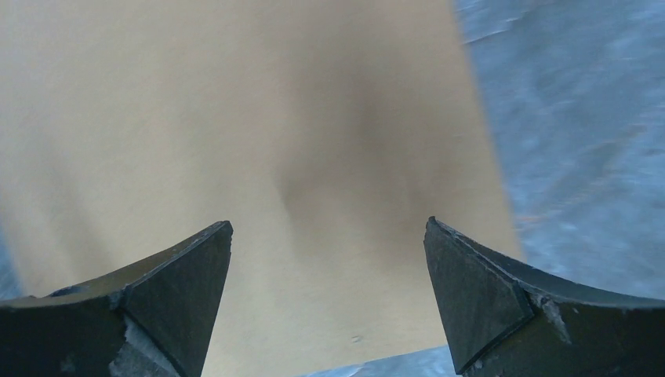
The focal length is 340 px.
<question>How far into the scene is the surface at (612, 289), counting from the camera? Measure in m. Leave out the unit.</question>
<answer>0.176</answer>
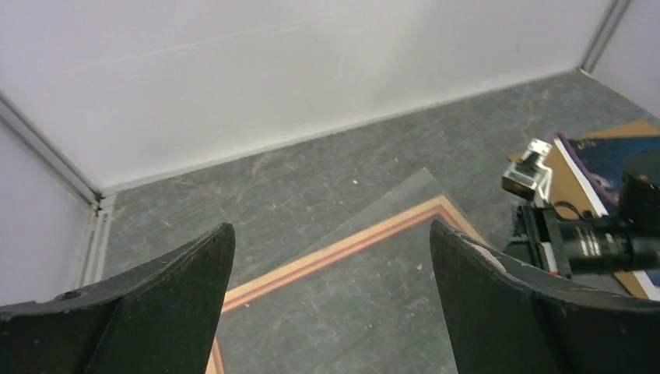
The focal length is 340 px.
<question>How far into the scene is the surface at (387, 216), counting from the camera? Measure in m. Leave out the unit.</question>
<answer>0.580</answer>
